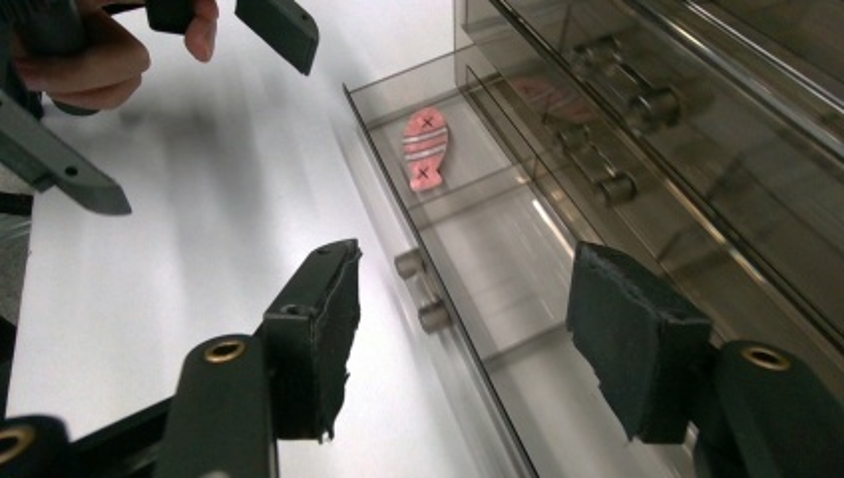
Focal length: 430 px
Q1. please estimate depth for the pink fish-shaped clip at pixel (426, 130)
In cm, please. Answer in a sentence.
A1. From where the picture was taken, the pink fish-shaped clip at pixel (426, 130) is about 22.9 centimetres away.

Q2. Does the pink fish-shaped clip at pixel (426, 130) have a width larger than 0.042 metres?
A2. no

